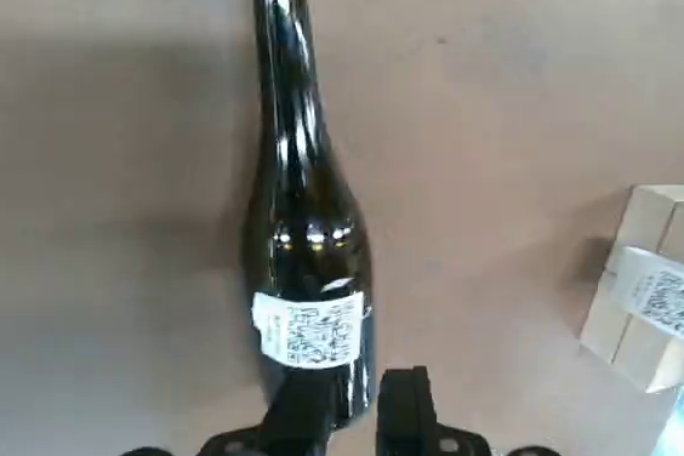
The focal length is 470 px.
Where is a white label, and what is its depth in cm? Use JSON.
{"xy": [305, 335], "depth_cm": 28.5}
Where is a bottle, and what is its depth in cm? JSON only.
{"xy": [305, 240], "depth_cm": 27.4}
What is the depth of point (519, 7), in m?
0.345
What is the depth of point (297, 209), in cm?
27.1
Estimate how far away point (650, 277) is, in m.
0.414
